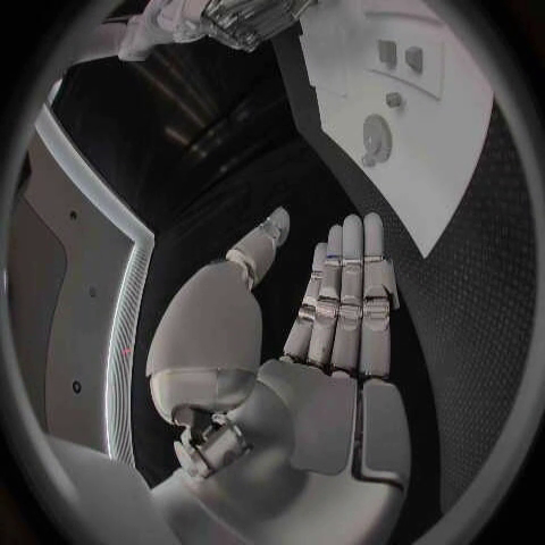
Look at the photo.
* **nearer of the spot at pixel 409,259 and the spot at pixel 270,111:** The spot at pixel 409,259
* **farther item, the spot at pixel 217,194 vs the spot at pixel 173,281:** The spot at pixel 217,194
* **distance from camera to the spot at pixel 327,176:** 33.2 inches
* **depth at the spot at pixel 219,217:** 43.3 inches
* **depth of the spot at pixel 404,263:** 8.6 inches
